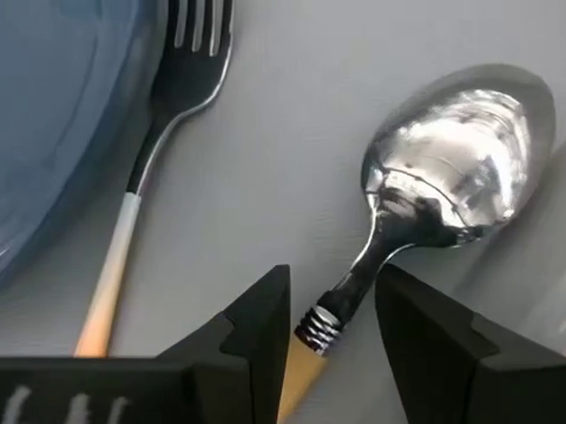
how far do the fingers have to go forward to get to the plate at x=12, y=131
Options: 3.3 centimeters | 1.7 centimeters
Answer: 3.3 centimeters
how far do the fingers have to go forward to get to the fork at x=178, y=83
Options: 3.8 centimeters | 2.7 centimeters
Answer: 2.7 centimeters
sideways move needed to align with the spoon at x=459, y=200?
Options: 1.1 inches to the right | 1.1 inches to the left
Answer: 1.1 inches to the right
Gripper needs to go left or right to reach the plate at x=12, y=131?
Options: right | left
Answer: left
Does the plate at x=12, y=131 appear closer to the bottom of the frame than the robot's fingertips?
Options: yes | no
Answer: no
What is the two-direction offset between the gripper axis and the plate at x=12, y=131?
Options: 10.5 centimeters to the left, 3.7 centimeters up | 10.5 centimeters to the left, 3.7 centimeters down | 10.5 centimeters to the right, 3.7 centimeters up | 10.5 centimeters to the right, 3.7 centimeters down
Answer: 10.5 centimeters to the left, 3.7 centimeters up
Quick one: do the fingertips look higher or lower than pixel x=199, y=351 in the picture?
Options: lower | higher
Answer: higher
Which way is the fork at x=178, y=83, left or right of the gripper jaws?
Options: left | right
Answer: left
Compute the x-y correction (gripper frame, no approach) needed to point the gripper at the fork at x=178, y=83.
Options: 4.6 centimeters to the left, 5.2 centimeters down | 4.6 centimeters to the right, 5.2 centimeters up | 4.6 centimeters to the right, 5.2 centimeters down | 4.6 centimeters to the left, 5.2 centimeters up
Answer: 4.6 centimeters to the left, 5.2 centimeters up
